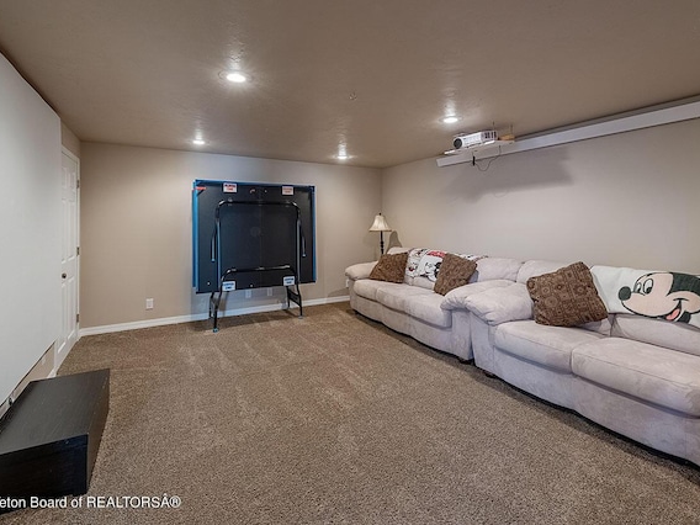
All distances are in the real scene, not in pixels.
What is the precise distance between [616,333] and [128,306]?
5.13 meters

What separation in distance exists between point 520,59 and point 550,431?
92.8 inches

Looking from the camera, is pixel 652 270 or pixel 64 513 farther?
pixel 652 270

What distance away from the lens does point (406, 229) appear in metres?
5.90

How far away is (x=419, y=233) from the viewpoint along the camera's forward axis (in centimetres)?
562

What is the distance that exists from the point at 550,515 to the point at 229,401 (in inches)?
82.0

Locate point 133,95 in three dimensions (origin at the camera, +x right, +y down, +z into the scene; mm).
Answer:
(-1683, -1296, 2646)

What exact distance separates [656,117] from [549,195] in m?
1.05

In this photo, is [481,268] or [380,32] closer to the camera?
[380,32]

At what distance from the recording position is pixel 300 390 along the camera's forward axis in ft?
9.20

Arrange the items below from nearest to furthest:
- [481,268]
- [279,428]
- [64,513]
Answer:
[64,513] → [279,428] → [481,268]

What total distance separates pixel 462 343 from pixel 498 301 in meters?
0.55

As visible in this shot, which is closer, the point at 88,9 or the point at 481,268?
the point at 88,9

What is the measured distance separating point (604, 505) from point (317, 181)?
196 inches

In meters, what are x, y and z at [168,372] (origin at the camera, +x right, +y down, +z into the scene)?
(-1.65, 1.00, 3.10)

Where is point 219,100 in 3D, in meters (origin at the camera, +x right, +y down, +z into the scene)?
(-1.05, -1.31, 2.78)

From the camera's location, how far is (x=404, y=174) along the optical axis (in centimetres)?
584

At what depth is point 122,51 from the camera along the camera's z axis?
1987mm

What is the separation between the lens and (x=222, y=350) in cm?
368

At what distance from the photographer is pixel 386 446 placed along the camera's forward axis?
6.86 feet

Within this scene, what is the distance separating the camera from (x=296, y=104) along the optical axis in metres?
2.91

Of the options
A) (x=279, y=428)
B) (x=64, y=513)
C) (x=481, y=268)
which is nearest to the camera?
(x=64, y=513)

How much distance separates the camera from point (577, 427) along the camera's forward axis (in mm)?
2354
